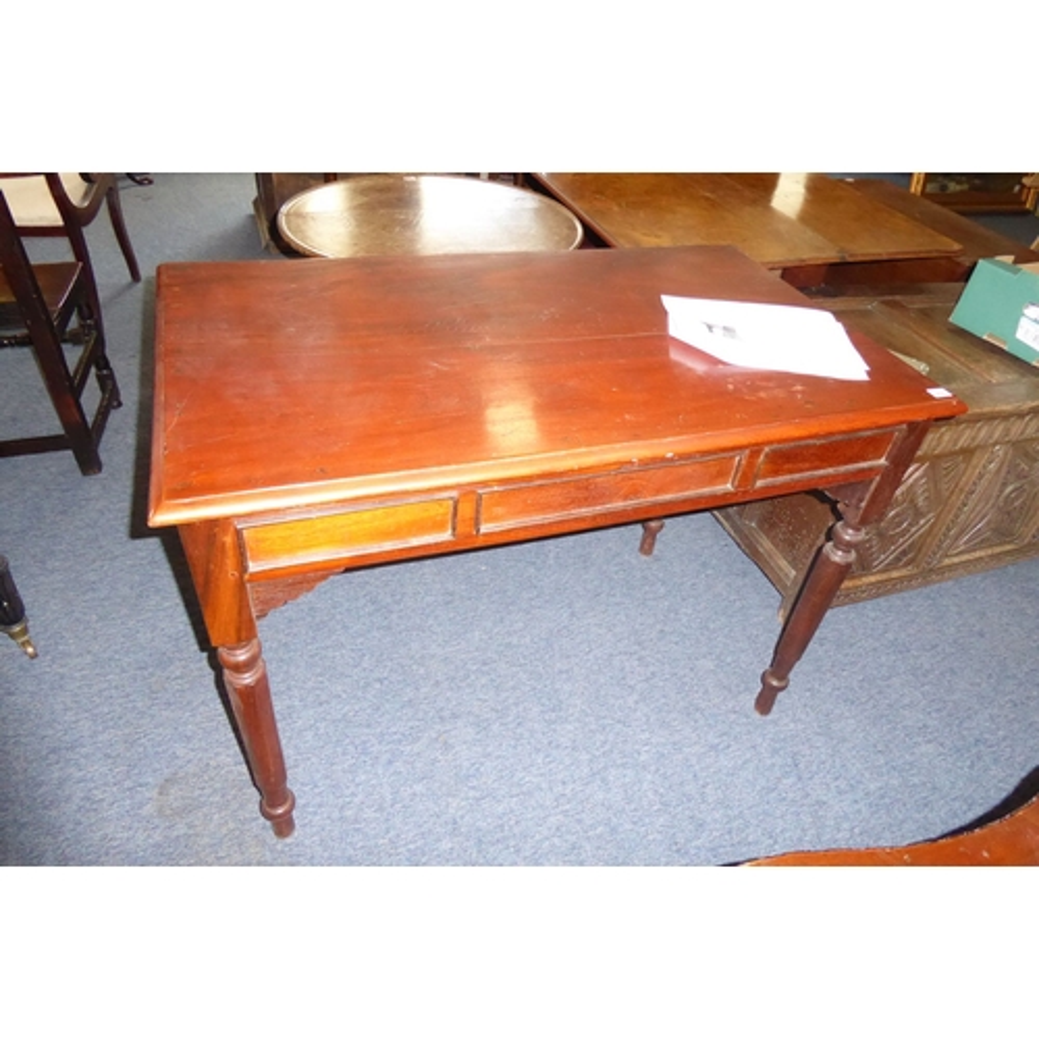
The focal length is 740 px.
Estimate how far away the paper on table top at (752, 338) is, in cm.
130.0
